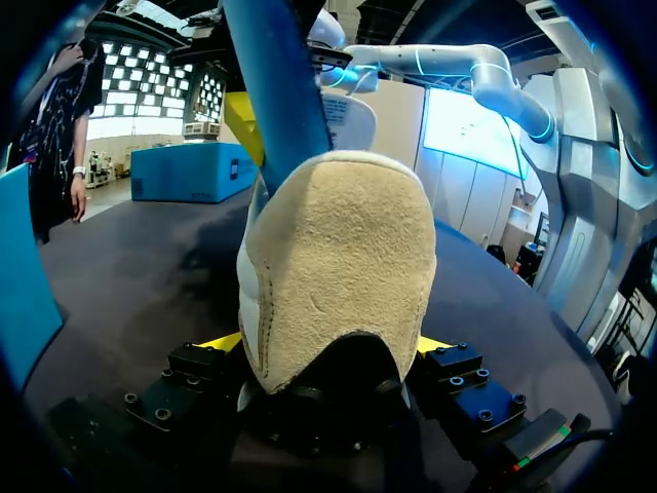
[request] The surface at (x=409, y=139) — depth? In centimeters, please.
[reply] 190.4 cm
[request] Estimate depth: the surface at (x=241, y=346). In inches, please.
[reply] 3.3 in
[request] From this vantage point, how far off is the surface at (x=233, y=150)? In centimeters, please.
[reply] 46.9 cm
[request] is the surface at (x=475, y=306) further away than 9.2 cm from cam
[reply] Yes
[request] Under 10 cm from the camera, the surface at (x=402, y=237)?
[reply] Yes
